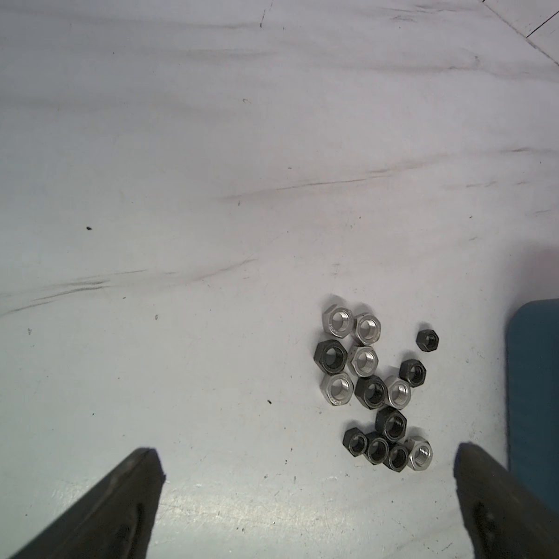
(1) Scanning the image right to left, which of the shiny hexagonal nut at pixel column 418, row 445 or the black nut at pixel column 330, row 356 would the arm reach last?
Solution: the black nut
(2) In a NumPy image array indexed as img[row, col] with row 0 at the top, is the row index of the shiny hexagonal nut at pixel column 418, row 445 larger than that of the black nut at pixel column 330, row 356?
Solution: yes
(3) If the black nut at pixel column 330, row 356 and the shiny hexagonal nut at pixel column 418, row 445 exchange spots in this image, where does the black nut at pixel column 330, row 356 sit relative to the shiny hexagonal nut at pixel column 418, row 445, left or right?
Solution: right
